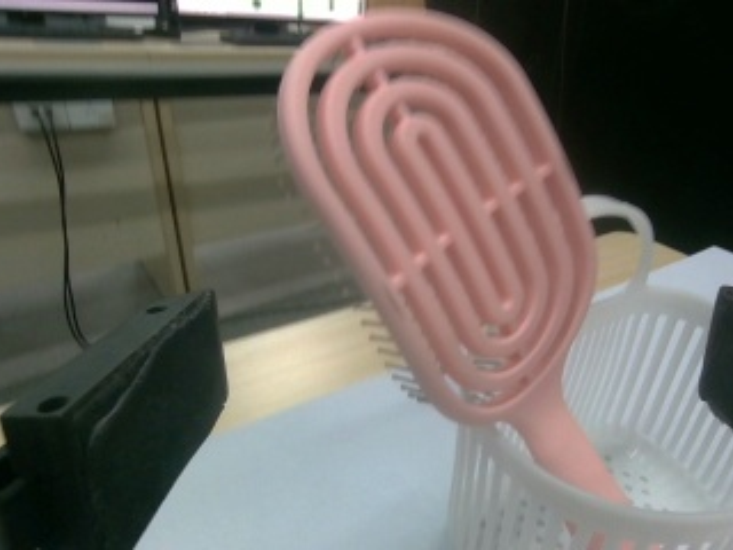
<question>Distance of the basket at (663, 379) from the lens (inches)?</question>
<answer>about 8.8 inches</answer>
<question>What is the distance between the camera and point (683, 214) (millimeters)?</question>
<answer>about 1000 millimeters</answer>
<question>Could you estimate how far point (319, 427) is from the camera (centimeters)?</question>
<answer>about 26.6 centimeters</answer>
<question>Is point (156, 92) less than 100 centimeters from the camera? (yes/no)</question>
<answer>yes</answer>
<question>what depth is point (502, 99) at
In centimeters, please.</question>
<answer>about 13.3 centimeters</answer>
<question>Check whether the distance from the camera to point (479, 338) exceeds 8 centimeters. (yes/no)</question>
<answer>yes</answer>
